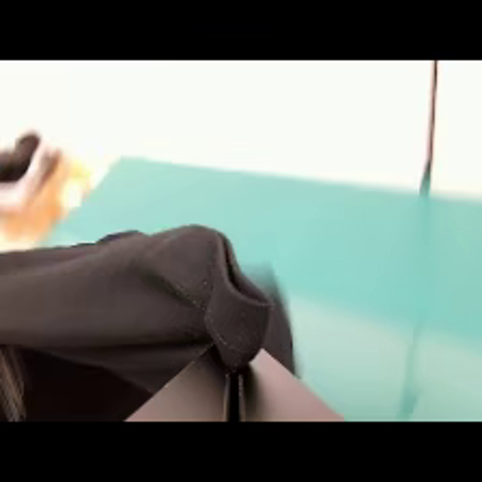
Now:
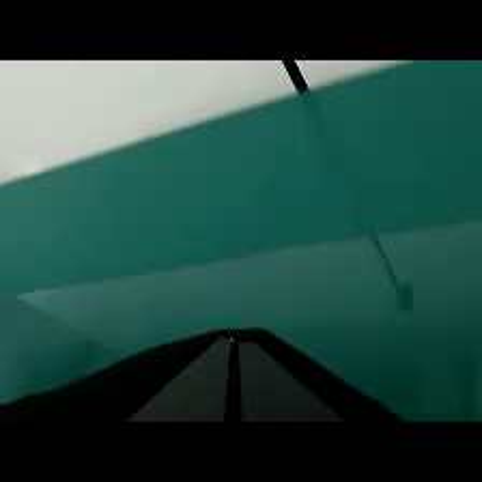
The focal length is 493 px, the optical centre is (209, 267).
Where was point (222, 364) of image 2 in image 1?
on the gripper
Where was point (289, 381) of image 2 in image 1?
on the gripper
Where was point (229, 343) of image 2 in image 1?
on the gripper
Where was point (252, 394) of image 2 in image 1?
on the gripper
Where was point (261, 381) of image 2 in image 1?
on the gripper
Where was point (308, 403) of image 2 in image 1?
on the gripper
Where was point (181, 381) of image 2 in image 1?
on the gripper
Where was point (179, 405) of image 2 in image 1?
on the gripper
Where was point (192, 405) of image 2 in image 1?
on the gripper
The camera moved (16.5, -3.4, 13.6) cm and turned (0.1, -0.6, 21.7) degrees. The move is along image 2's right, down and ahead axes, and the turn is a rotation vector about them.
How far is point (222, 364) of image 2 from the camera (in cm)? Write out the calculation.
Same point in image 1: it moves with the camera, so can't triangulate
Depth ≈ 14.0 cm
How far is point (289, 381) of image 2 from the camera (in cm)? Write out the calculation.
Same point in image 1: it moves with the camera, so can't triangulate
Depth ≈ 12.5 cm
